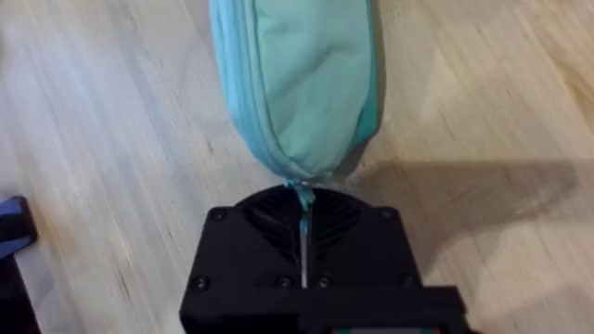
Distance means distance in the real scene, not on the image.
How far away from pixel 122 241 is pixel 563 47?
1.064 feet

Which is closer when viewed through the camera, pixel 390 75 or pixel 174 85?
pixel 390 75

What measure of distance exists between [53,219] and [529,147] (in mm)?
366

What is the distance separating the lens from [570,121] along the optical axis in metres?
0.180

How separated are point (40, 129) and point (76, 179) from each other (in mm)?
60

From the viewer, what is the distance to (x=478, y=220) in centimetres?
19.5

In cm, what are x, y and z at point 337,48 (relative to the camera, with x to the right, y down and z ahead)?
(1.9, -6.0, 18.0)

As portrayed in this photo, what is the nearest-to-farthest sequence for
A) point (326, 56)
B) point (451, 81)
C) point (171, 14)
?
1. point (326, 56)
2. point (451, 81)
3. point (171, 14)

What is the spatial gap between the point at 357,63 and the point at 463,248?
12.3 centimetres

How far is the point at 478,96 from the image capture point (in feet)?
0.633

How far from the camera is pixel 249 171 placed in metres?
0.238

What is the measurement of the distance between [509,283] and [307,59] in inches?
6.57

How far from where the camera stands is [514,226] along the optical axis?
190mm

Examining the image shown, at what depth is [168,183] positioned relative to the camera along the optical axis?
0.259 m

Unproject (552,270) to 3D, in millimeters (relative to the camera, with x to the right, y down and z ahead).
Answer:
(137, 59, 185)

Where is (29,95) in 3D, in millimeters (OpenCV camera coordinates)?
(-242, -60, 302)

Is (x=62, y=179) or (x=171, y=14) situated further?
(x=62, y=179)

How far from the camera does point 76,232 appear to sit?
29.0 cm

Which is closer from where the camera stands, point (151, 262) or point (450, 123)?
point (450, 123)

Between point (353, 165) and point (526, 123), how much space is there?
0.323 feet

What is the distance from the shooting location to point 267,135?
161mm

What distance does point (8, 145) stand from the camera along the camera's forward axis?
31.3cm

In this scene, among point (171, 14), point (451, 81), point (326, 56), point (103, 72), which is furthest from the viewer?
point (103, 72)
